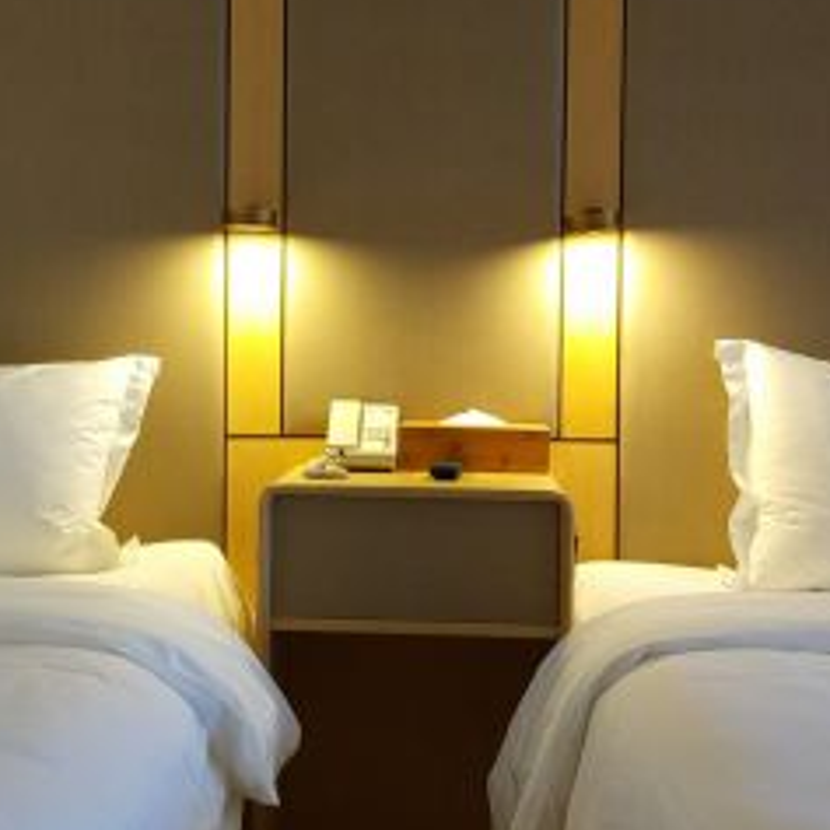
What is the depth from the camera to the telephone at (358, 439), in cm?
275.5
